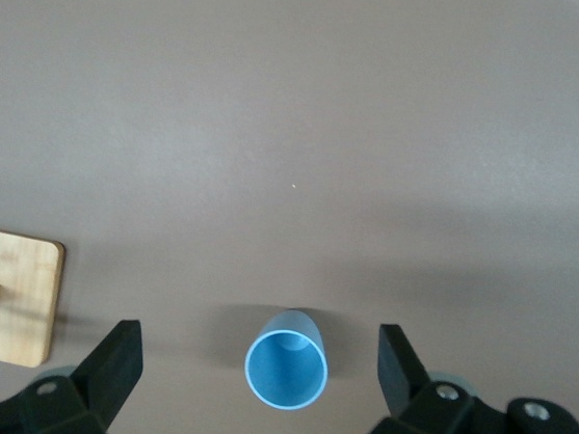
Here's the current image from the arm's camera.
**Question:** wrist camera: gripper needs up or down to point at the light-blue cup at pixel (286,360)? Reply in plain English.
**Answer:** From the wrist cam's viewpoint, getting the tool on the light-blue cup at pixel (286,360) means going down.

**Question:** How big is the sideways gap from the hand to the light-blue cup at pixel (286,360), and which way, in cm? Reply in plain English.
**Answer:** To be in line with the light-blue cup at pixel (286,360), the fingertips should slide 1.0 centimetres to the right.

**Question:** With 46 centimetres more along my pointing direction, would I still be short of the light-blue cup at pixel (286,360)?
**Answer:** No.

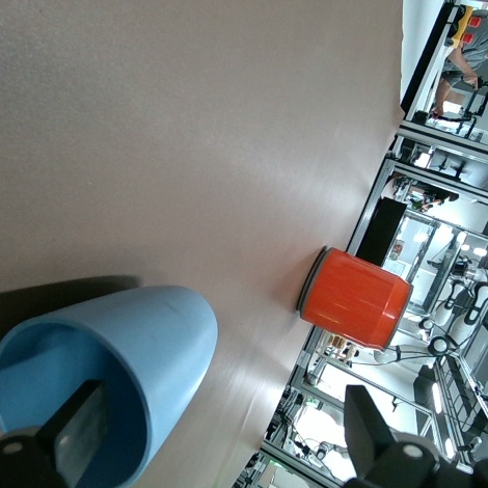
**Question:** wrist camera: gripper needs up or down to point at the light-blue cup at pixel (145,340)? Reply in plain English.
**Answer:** From the wrist cam's viewpoint, getting the tool on the light-blue cup at pixel (145,340) means going up.

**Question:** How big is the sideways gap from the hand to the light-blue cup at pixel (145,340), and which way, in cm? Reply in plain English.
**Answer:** To be in line with the light-blue cup at pixel (145,340), the fingertips should slide 3.5 centimetres to the left.

